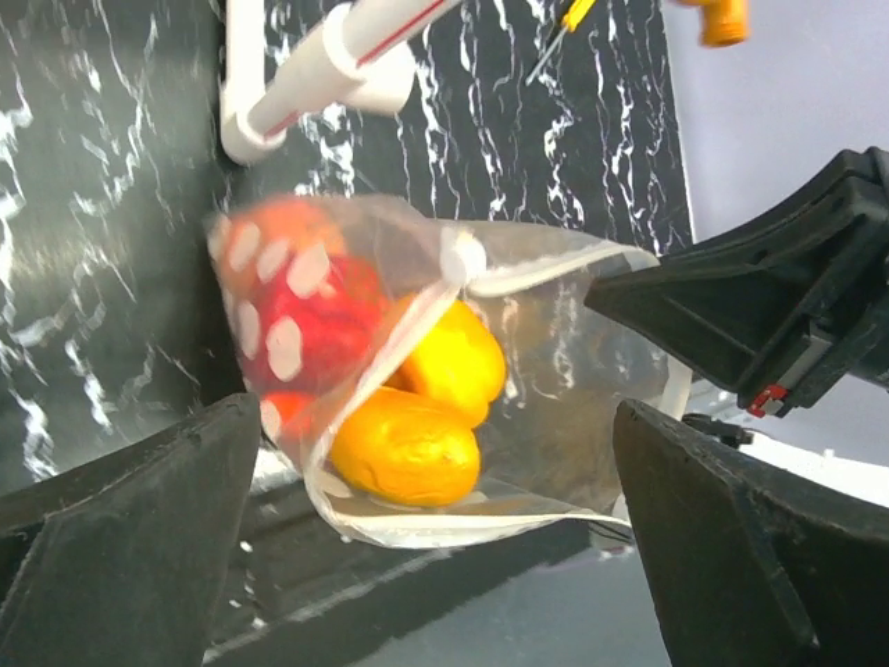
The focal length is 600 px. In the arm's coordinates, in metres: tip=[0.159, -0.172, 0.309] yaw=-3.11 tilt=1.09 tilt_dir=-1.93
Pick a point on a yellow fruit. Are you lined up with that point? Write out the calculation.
Yellow fruit: pixel (403, 448)
Where the gripper would land if lowered straight down: (162, 396)
Offset right in the image ~ 0.079 m
Offset up in the image ~ -0.024 m
Image right, in the arm's axes = (cos(yaw), sin(yaw)) = (cos(-3.11), sin(-3.11)) = (-1.000, -0.032)
Image up, in the arm's axes = (-sin(yaw), cos(yaw)) = (0.032, -1.000)
Move = offset right * image right + offset up * image up = 0.079 * (-1.000, -0.032) + (-0.024) * (0.032, -1.000) = (-0.080, 0.021) m
Target = tip + move = (0.159, -0.172) + (-0.080, 0.021) = (0.079, -0.151) m
Distance to move = sqrt((-0.080)**2 + 0.021**2) = 0.083 m
Lined up (within 0.02 m)? 0.083 >= 0.02, so no
